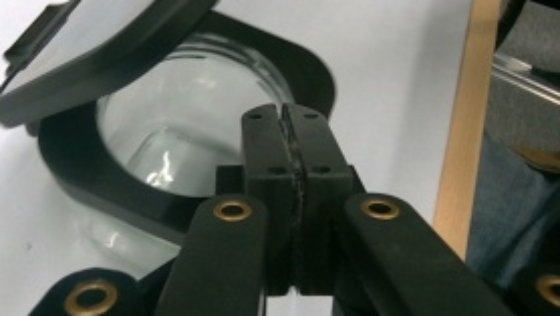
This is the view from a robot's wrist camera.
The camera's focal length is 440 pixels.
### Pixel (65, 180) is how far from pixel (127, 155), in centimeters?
9 cm.

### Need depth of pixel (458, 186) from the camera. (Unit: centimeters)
24 cm.

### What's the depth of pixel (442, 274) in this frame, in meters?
0.06 m.

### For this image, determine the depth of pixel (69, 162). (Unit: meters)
0.11 m.

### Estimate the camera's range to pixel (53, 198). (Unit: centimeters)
18 cm.

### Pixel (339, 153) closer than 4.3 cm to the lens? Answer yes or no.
No.

